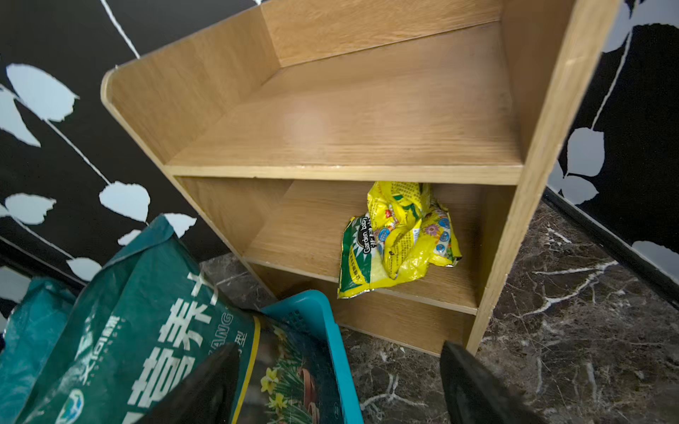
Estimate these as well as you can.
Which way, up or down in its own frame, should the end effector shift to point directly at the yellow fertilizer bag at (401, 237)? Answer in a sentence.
In the gripper frame, the vertical direction toward the yellow fertilizer bag at (401, 237) is down.

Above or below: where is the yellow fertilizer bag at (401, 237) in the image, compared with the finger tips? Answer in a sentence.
In the image, the yellow fertilizer bag at (401, 237) is above the finger tips.

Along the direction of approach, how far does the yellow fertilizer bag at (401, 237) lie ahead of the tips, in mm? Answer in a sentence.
Only counting the approach direction, the yellow fertilizer bag is forward of the fingertip plane by 127 mm.

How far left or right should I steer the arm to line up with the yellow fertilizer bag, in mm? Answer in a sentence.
Taken left-right from the claw, the yellow fertilizer bag is located 59 mm to the right.

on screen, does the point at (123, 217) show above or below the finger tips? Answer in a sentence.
In the photo, the point at (123, 217) is above the finger tips.

